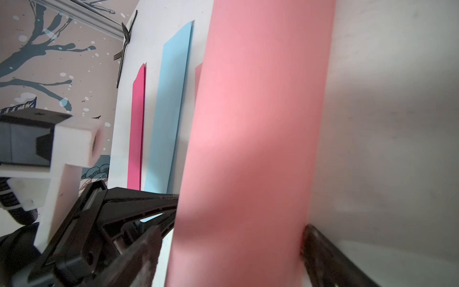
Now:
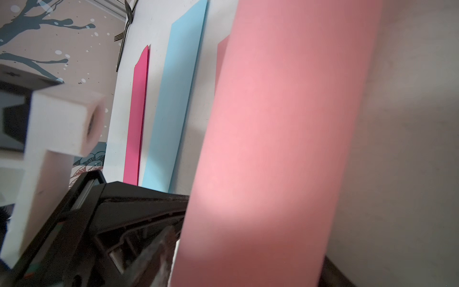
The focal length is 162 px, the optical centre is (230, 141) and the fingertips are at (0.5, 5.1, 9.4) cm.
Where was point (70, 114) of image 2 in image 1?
[80, 137]
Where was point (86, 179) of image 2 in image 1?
[92, 189]
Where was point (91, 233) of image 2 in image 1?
[98, 225]
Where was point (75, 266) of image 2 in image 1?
[89, 247]
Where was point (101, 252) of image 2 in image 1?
[107, 240]
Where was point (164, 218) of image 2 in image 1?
[155, 212]
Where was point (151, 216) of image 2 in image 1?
[145, 210]
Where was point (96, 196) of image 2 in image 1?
[101, 199]
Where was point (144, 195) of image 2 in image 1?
[139, 196]
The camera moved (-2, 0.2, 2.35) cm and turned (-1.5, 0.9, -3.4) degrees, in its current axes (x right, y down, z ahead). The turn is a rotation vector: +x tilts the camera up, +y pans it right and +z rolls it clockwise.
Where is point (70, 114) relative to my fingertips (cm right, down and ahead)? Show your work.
Same point in image 1: (80, 137)
Lens distortion: small, but non-square pixels can throw off triangulation
Estimated depth ≈ 7.5 cm
Right of the camera = (x - centre x) * depth / focal length = (70 - 230) * 7.5 / 162 = -7.4 cm
Down from the camera = (y - centre y) * depth / focal length = (114 - 141) * 7.5 / 162 = -1.2 cm
Offset = (right, down, depth) - fingertips = (-7.4, -1.2, 7.5) - (0.5, 5.1, 9.4) = (-7.9, -6.3, -1.9) cm
Is that point where the fingertips would close? no
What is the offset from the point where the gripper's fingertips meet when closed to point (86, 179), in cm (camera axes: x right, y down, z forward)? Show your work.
Same point in image 1: (92, 189)
Lens distortion: small
Corrected for the turn = (92, 189) rotated by (1.5, -0.9, 3.4) degrees = (86, 177)
Shift in y = 177 - 179 = -2 px, too small to triangulate
Estimated depth ≈ 13.8 cm
Right of the camera = (x - centre x) * depth / focal length = (86 - 230) * 13.8 / 162 = -12.3 cm
Down from the camera = (y - centre y) * depth / focal length = (179 - 141) * 13.8 / 162 = 3.2 cm
Offset = (right, down, depth) - fingertips = (-12.3, 3.2, 13.8) - (0.5, 5.1, 9.4) = (-12.8, -1.9, 4.4) cm
Is that point where the fingertips would close? no
